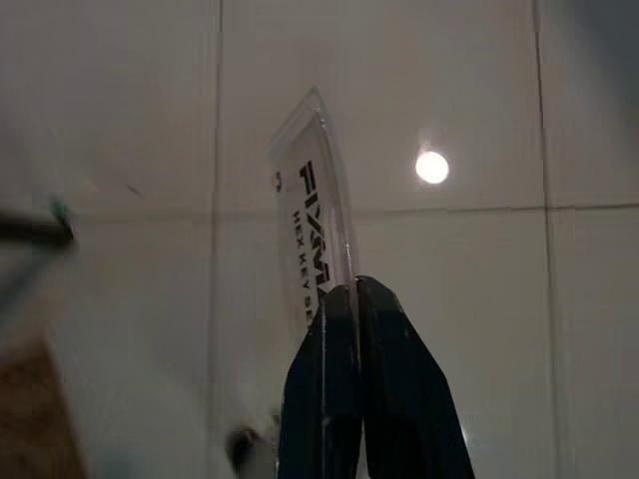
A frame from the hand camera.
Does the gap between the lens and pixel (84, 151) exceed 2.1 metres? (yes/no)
no
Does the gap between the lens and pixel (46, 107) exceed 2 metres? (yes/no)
no
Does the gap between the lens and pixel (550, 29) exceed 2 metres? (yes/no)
no
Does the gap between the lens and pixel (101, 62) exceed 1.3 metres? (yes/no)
no
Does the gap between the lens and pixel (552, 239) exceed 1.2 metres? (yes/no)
no
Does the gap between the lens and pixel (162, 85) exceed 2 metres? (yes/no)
no
